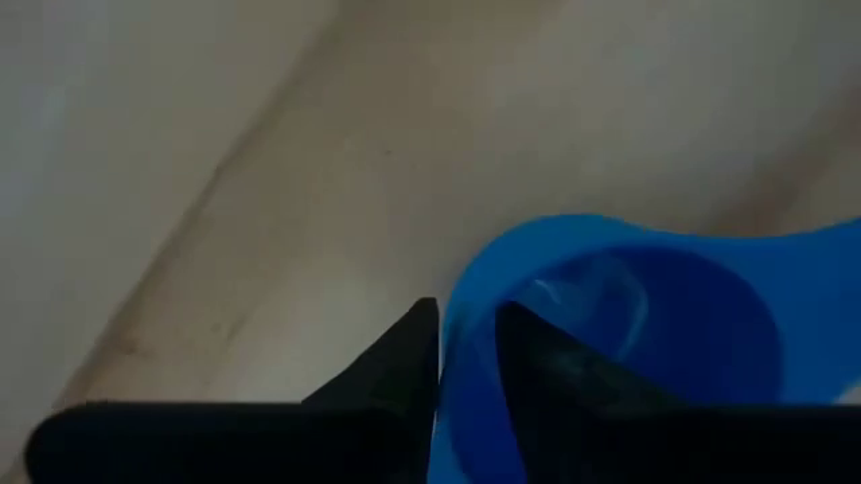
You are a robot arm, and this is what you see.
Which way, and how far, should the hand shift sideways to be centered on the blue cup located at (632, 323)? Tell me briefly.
From here, 5.3cm to the right.

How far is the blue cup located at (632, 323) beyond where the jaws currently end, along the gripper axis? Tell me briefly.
About 2.4cm, forward only.

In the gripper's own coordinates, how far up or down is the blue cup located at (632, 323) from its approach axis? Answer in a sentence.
Offset is 1.4cm down.

